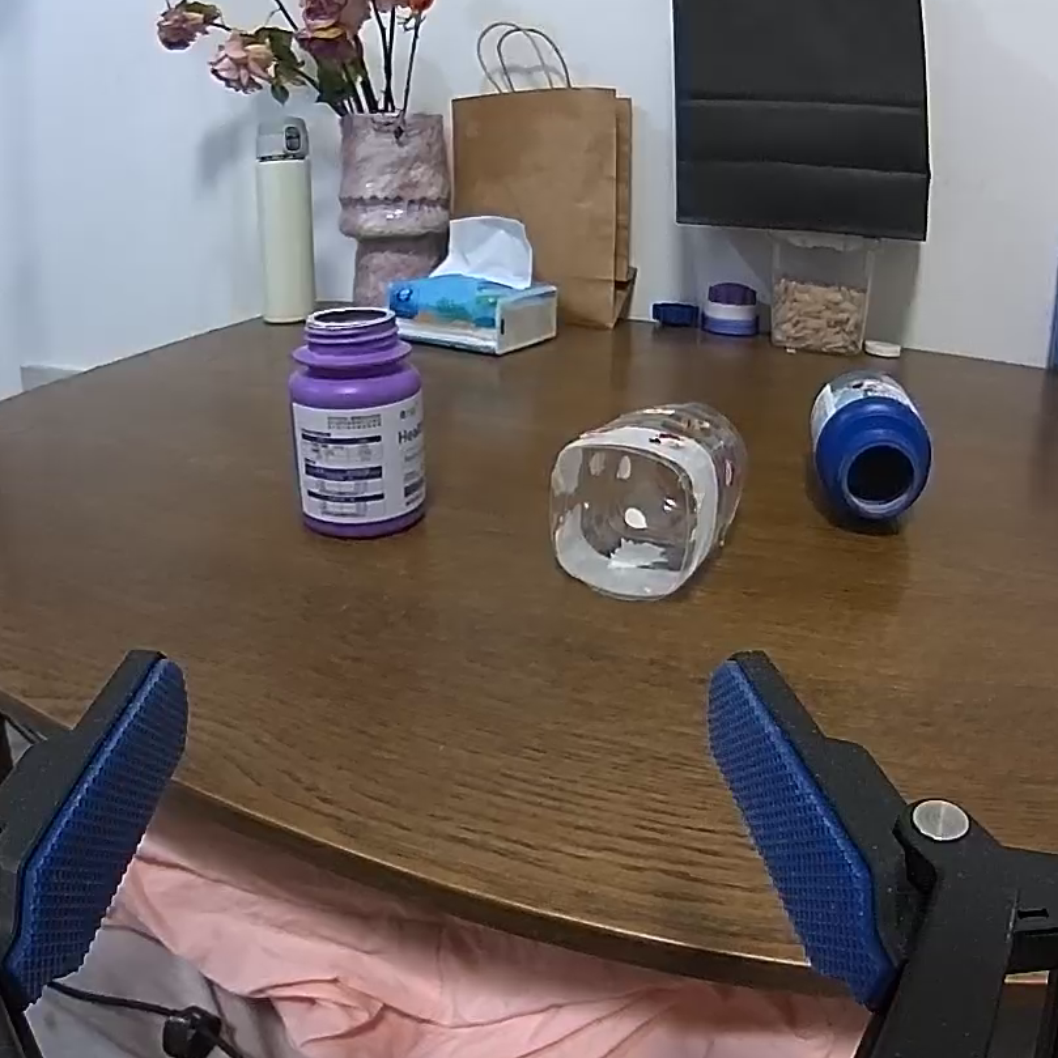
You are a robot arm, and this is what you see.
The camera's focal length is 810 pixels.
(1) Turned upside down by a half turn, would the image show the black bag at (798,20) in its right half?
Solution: No
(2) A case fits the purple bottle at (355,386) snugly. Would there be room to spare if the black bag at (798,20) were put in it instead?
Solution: No
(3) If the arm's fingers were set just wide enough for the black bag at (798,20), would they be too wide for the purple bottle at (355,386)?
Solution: Yes
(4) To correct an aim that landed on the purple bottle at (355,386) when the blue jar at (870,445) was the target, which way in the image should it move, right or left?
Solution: Right
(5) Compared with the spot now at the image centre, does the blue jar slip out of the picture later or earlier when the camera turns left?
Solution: Earlier
